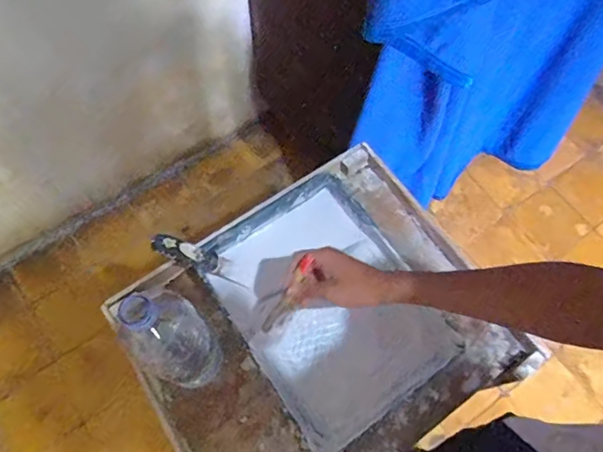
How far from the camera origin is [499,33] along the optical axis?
1116 millimetres

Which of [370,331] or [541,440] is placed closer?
[541,440]

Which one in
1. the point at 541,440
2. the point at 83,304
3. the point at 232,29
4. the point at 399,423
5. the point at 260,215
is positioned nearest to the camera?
the point at 541,440

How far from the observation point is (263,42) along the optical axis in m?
1.40

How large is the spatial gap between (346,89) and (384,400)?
37.84 inches

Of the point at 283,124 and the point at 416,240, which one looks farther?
the point at 283,124

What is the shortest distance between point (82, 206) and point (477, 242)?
1.28 metres

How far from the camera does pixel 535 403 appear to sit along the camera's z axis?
1.48m

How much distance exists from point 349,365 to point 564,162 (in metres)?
1.39

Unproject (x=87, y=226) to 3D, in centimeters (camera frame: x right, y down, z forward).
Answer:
(-67.1, -0.1, 155.3)

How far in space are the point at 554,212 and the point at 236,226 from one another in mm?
1345

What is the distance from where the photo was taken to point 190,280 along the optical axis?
0.82 metres

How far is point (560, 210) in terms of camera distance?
5.649 ft

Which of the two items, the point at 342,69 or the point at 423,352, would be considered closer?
the point at 423,352

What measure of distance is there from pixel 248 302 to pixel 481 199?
118.5 cm

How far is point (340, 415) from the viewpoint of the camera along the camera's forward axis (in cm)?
72.8

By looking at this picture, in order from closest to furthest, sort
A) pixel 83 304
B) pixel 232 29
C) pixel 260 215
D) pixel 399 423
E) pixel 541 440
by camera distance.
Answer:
pixel 541 440 → pixel 399 423 → pixel 260 215 → pixel 232 29 → pixel 83 304

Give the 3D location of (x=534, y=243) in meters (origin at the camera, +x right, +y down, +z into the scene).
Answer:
(0.775, 0.059, 1.655)

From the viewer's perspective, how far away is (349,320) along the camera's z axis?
2.509 feet

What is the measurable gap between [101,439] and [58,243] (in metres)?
0.59

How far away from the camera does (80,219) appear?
1548mm

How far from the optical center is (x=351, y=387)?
744 mm

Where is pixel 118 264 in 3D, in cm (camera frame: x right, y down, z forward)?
(-58.0, 12.1, 157.5)
